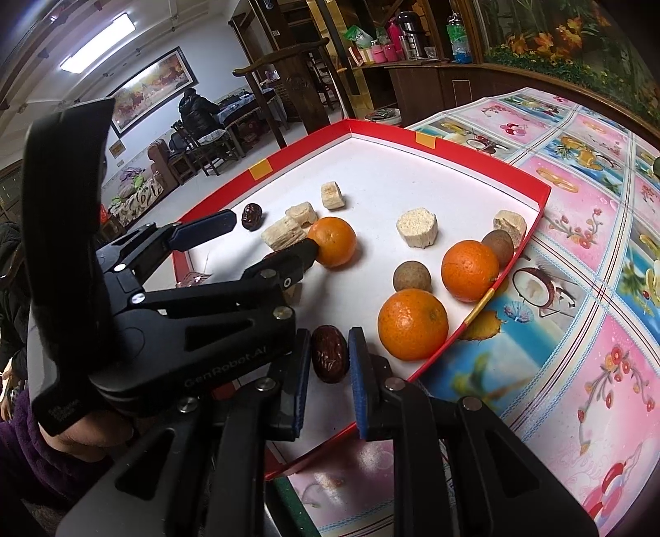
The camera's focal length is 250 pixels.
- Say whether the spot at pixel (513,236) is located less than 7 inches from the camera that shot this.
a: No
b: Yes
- b: Yes
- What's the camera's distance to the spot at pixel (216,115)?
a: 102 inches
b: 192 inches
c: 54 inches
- a: 102 inches
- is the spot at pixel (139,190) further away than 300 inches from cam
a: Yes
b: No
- b: No
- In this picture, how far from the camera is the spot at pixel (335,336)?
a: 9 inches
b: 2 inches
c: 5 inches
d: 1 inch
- c: 5 inches
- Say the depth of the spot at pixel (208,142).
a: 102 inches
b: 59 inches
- a: 102 inches
